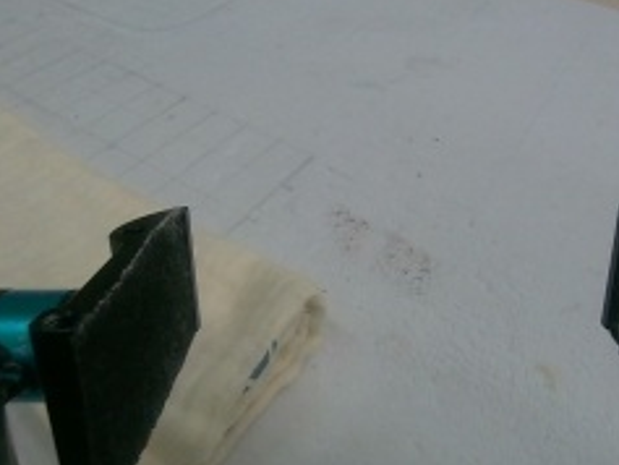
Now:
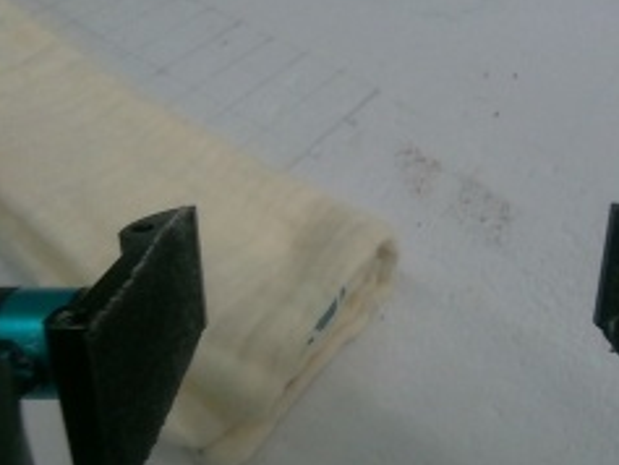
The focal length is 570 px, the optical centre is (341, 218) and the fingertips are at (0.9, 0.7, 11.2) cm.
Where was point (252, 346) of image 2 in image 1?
[194, 397]
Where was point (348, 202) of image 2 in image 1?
[283, 262]
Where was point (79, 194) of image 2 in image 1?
[38, 266]
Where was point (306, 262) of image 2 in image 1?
[244, 319]
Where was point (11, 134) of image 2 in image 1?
out of view
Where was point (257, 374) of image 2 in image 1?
[198, 423]
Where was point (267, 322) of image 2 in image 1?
[208, 375]
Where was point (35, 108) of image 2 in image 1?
out of view
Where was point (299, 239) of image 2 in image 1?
[238, 299]
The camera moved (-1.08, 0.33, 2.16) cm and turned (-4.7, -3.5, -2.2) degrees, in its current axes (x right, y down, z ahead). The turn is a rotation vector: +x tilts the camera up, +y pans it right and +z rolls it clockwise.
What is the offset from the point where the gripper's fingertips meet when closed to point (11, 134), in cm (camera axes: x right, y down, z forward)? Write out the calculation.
In image 1: out of view, so can't triangulate
Depth ≈ 17.5 cm
Right of the camera = (x - centre x) * depth / focal length = (11 - 341) * 17.5 / 570 = -10.1 cm
Down from the camera = (y - centre y) * depth / focal length = (134 - 218) * 17.5 / 570 = -2.6 cm
From the fingertips = (right, down, depth) - fingertips = (-10.1, -2.6, 17.5) - (0.9, 0.7, 11.2) = (-11.0, -3.3, 6.3) cm
Would closing now pinch that exact spot? no
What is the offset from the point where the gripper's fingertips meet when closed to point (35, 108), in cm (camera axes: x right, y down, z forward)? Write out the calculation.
In image 1: out of view, so can't triangulate
Depth ≈ 18.7 cm
Right of the camera = (x - centre x) * depth / focal length = (35 - 341) * 18.7 / 570 = -10.0 cm
Down from the camera = (y - centre y) * depth / focal length = (108 - 218) * 18.7 / 570 = -3.6 cm
From the fingertips = (right, down, depth) - fingertips = (-10.0, -3.6, 18.7) - (0.9, 0.7, 11.2) = (-10.9, -4.3, 7.5) cm
Would closing now pinch that exact spot? no
